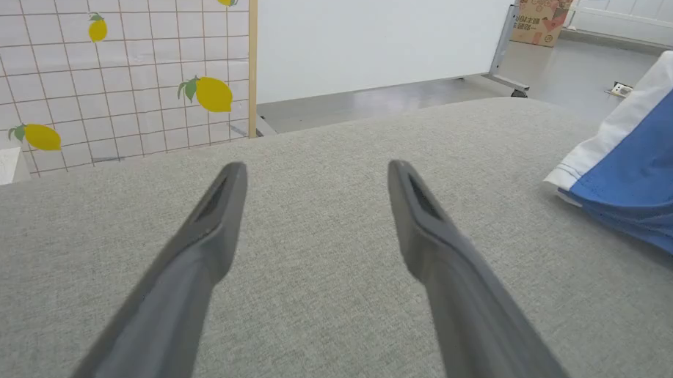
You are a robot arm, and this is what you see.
Question: What depth does the camera see the lemon-patterned screen at (41, 28) at?
Answer: Approximately 52.3 cm

Question: How much is the distance from the lemon-patterned screen at (41, 28) to the surface at (556, 195)?
Answer: Approximately 76.0 cm

Question: What's the depth of the surface at (563, 51) in this frame?
Answer: Approximately 236.4 cm

Question: How far is the surface at (57, 361) from where the picture was taken?
Answer: Approximately 14.3 cm

